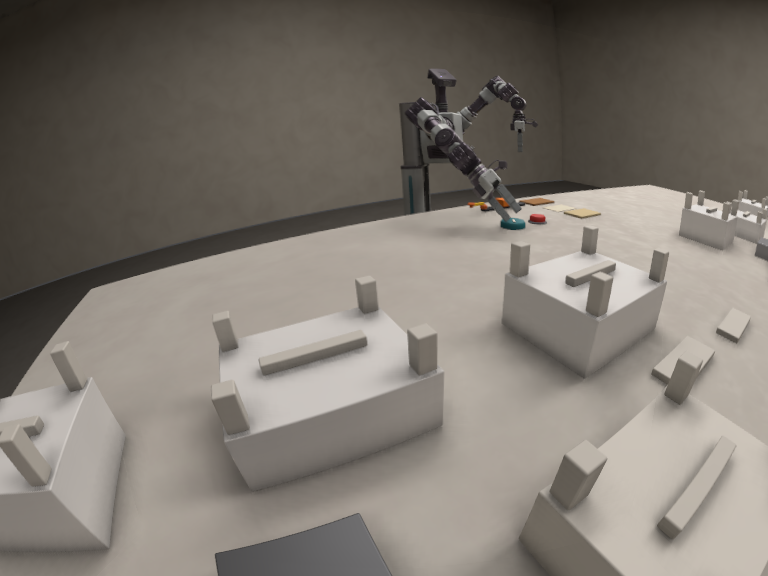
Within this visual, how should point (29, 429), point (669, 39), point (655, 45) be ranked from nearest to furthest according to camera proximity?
point (29, 429) → point (669, 39) → point (655, 45)

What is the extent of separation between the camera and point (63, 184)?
11.877 feet

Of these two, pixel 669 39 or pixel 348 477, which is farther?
pixel 669 39

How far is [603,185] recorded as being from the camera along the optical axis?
6450 mm

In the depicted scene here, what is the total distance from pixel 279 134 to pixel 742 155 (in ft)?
24.841

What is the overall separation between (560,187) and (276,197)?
543.9cm

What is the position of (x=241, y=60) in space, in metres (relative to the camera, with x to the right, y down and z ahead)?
(-2.079, -3.319, 4.179)

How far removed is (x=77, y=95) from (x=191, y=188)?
247.4 centimetres

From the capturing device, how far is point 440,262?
840 mm

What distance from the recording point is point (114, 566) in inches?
7.64

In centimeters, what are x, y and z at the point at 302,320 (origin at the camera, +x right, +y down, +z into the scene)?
(-14.7, 5.9, 63.1)

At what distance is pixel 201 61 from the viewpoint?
155.12 inches

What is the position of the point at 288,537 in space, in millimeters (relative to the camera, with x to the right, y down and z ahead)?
(-71, 185, 213)

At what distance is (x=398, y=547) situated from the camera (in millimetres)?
245

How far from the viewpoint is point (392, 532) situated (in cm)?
26.0

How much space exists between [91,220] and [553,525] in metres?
6.025

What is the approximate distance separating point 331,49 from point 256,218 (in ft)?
9.566

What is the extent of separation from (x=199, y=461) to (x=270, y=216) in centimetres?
530.6

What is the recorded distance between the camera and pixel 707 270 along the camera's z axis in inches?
26.22

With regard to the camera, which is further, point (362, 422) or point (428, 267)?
point (428, 267)

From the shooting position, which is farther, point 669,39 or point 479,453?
point 669,39

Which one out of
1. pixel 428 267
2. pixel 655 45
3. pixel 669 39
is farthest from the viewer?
pixel 655 45

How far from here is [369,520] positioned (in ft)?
0.895
